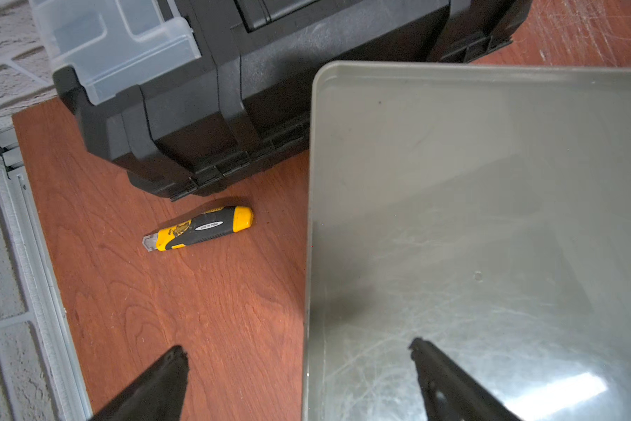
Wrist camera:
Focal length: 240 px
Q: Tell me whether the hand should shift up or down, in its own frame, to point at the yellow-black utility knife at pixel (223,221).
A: down
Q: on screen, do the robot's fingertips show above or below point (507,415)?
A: above
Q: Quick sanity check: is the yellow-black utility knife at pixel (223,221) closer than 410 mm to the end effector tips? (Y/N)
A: Y
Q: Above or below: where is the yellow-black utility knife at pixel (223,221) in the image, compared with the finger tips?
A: above
